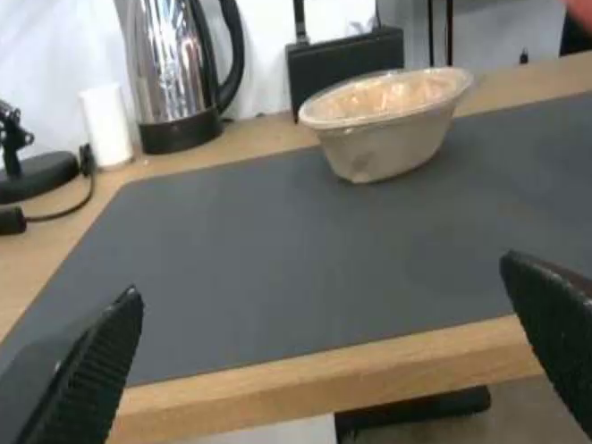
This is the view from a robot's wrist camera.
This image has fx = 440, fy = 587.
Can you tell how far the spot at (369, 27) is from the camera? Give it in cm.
around 79.5 centimeters

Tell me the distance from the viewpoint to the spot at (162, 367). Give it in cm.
around 27.1 centimeters

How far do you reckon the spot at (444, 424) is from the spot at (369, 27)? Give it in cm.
around 96.8 centimeters

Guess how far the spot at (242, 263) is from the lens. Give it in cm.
around 37.2 centimeters

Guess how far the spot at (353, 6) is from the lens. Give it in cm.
around 79.7 centimeters

